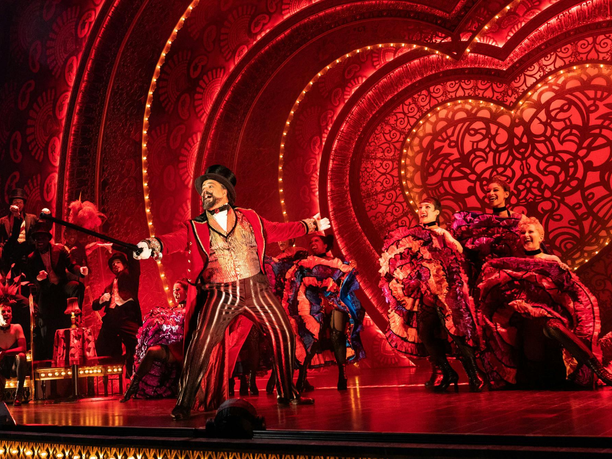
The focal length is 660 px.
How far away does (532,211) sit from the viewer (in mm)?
7576

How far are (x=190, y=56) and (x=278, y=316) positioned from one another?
5.17m

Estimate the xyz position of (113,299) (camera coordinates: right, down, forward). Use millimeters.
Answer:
(-2227, 810, 7640)

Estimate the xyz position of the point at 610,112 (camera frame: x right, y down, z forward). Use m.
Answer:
(3.26, -1.25, 7.15)

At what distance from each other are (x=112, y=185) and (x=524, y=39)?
17.0 feet

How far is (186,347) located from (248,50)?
5.39 meters

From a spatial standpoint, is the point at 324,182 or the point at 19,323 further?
the point at 324,182

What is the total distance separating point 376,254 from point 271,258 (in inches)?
83.8

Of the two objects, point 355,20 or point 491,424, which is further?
point 355,20

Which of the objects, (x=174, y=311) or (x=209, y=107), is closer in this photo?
(x=174, y=311)

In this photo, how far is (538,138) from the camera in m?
7.59

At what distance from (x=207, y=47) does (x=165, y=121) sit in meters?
1.09

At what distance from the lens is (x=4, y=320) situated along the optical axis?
278 inches

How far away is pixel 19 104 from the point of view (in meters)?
8.11

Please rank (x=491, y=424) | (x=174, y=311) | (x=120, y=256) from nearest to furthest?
(x=491, y=424) < (x=174, y=311) < (x=120, y=256)

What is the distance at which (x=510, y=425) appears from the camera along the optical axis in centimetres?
278

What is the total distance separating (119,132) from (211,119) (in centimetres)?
124

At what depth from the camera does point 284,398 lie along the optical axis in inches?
171

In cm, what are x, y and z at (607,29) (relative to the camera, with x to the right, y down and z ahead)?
(316, -210, 701)

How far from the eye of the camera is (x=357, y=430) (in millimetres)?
2825

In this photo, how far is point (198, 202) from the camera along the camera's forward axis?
29.0 ft

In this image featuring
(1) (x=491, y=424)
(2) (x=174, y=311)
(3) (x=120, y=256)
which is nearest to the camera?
(1) (x=491, y=424)

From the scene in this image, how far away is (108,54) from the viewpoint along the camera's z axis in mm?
8004
